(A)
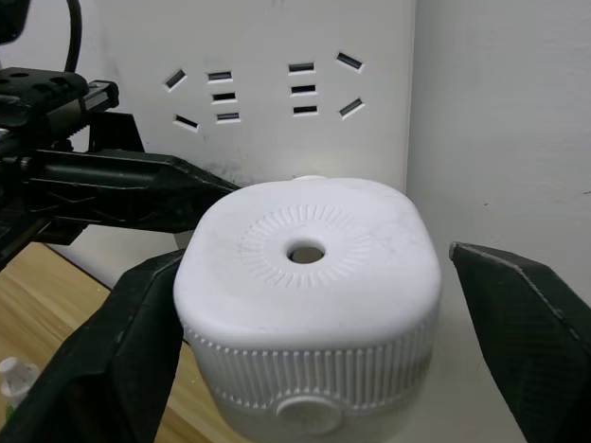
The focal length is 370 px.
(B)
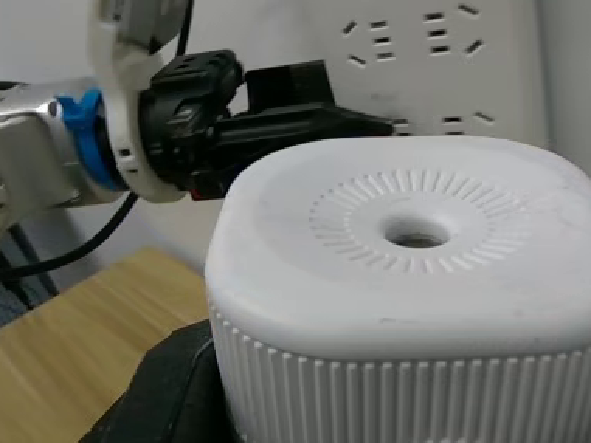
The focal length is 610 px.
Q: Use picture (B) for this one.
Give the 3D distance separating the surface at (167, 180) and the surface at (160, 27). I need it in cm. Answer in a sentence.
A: That's roughly 6.4 centimetres.
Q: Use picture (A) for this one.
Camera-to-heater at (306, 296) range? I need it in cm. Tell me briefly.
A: Depth: 7.3 centimetres.
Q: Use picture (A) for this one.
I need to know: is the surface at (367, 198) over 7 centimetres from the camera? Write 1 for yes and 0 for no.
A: 1
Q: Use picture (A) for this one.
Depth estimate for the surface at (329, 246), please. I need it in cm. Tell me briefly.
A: Depth: 8.3 centimetres.
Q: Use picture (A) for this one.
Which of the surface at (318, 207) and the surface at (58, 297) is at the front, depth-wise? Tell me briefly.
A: The surface at (318, 207), by the look of it.
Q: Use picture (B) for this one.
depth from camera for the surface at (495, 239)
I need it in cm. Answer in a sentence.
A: The surface at (495, 239) sits about 7.5 centimetres away.
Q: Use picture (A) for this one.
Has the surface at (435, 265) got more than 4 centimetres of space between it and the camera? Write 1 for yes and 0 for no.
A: 1
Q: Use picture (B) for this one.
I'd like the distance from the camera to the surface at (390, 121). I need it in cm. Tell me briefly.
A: Approximately 25.9 centimetres.
